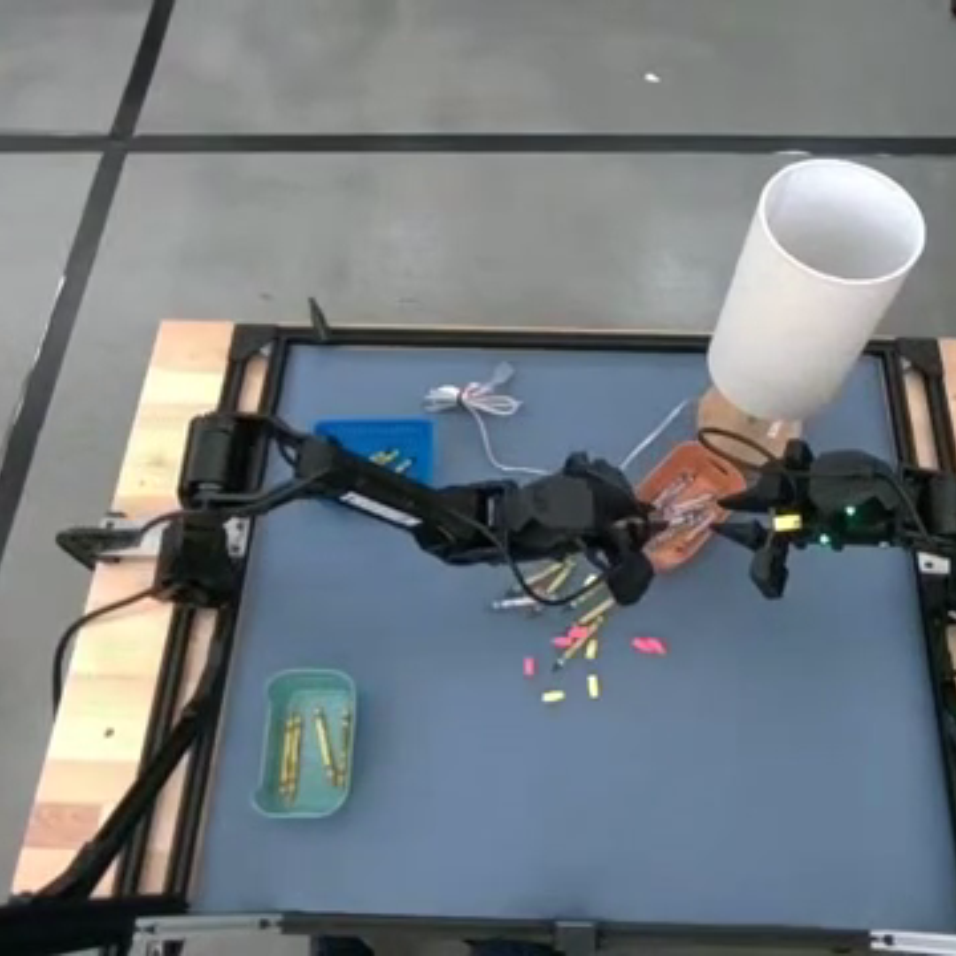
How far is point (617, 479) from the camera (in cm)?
89.2
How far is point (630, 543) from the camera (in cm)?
92.0
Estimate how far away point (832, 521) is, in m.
0.871
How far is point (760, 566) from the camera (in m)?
0.868
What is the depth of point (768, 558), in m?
0.873
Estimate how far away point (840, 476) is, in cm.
80.2
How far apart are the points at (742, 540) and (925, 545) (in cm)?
20.4
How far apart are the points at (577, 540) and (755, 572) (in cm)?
18.9
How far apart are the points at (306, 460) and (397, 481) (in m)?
0.095
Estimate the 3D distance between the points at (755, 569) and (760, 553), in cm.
1.9
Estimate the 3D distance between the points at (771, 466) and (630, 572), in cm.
18.4
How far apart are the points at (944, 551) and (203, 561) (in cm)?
75.4
